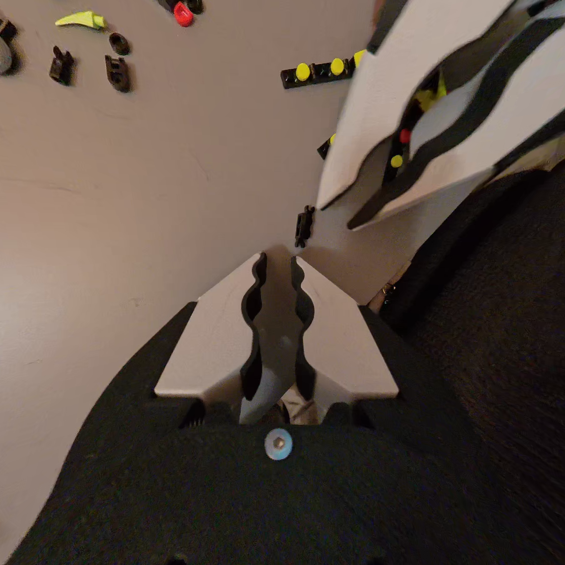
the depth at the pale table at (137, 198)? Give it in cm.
12.9

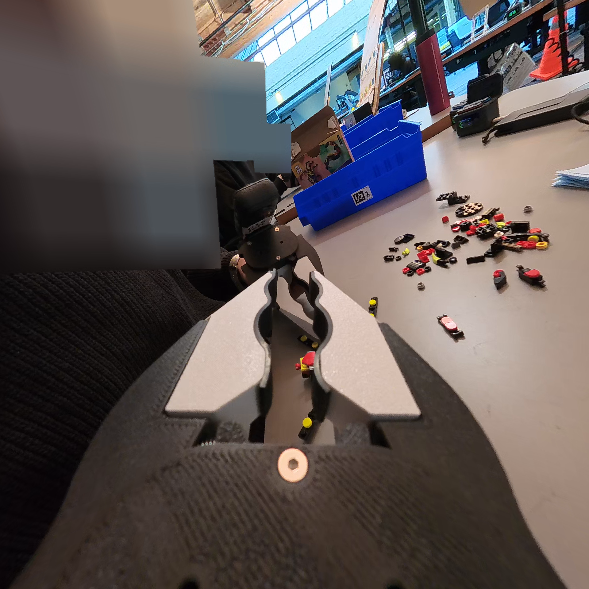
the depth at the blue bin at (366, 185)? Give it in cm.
53.8

